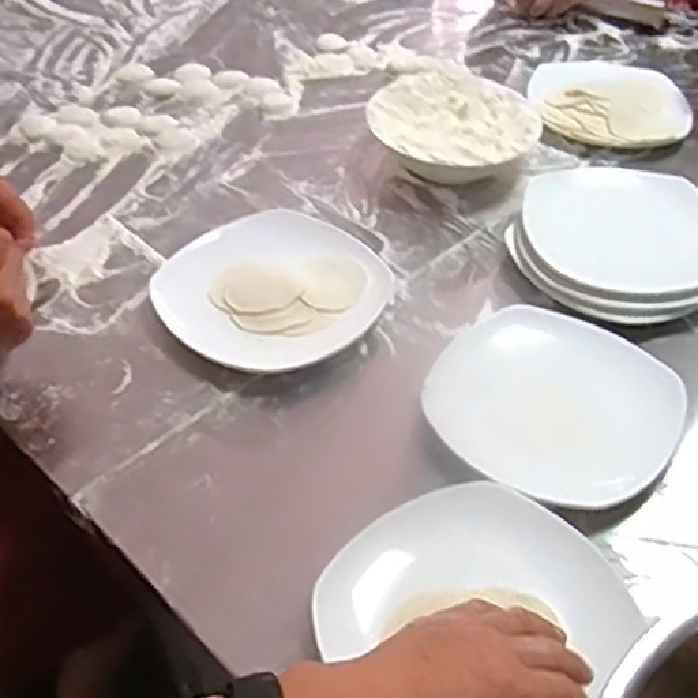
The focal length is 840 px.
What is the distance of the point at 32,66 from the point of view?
994mm

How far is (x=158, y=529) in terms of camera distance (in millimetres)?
558

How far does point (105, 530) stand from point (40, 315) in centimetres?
21.9

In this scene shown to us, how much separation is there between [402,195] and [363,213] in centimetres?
4.7

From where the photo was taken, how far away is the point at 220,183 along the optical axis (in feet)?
2.734

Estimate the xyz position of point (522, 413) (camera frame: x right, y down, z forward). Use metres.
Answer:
(0.127, 0.047, 0.599)

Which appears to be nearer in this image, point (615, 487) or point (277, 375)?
point (615, 487)

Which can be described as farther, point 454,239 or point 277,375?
point 454,239

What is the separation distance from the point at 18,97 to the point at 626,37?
2.447 feet

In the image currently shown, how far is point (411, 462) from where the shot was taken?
595 millimetres

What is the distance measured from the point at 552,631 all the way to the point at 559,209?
0.399m

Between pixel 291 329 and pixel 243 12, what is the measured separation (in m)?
0.614

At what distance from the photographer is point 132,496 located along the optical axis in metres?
0.579

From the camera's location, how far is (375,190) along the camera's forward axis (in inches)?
32.24

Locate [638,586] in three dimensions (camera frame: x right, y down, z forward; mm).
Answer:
(185, 151, 523)

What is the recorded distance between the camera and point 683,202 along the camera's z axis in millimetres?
688

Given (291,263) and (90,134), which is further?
(90,134)

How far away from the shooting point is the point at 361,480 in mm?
586

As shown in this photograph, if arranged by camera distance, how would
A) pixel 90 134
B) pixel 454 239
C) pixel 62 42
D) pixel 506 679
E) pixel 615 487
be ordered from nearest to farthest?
pixel 506 679 < pixel 615 487 < pixel 454 239 < pixel 90 134 < pixel 62 42

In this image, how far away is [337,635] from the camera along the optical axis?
0.482 metres

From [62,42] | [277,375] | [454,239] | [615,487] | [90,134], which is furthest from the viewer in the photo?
[62,42]

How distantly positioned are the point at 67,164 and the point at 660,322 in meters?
0.589

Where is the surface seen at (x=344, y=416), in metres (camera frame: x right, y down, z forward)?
(-0.002, 0.050, 0.628)
